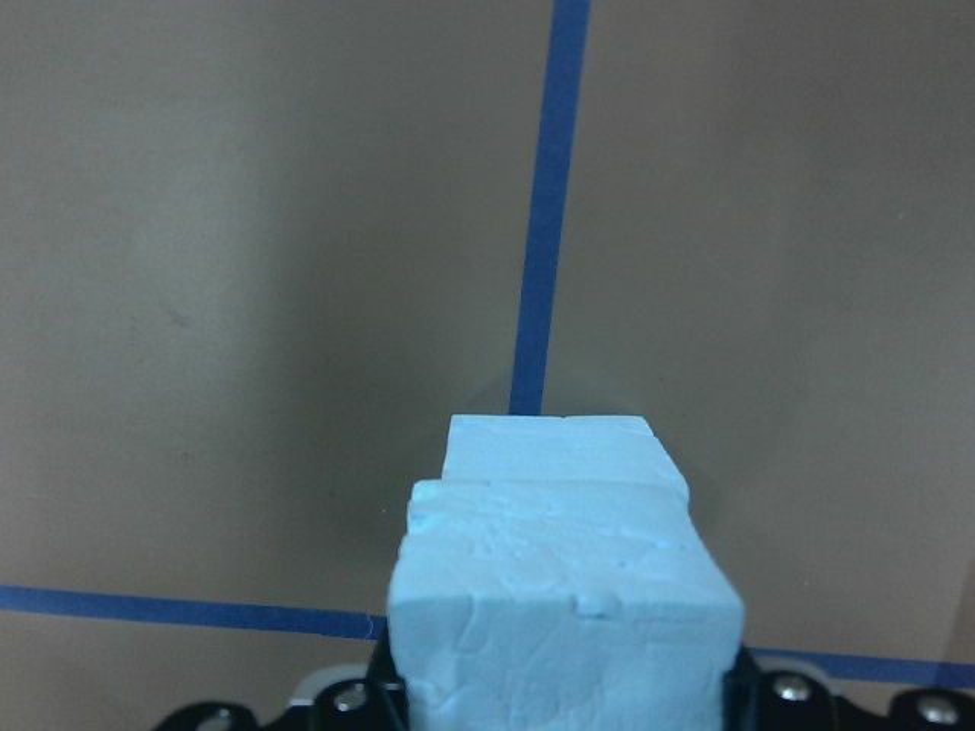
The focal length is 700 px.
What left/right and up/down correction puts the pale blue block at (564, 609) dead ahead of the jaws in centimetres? Right 0.1 cm; up 1.7 cm.
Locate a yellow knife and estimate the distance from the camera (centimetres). No yellow knife in view.
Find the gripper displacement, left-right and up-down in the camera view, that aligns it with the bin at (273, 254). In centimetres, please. Not in frame.
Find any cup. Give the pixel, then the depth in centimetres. Cup not found.
